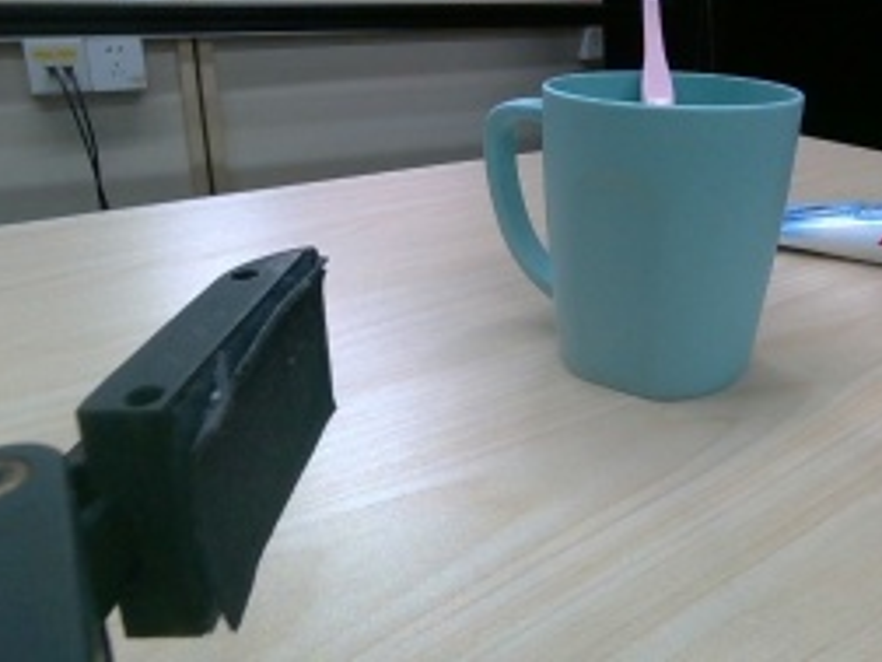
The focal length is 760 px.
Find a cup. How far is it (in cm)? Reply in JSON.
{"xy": [666, 173], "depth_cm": 22.4}
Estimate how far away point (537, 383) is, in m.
0.269
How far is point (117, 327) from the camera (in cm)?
30.3
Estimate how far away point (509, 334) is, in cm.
30.5
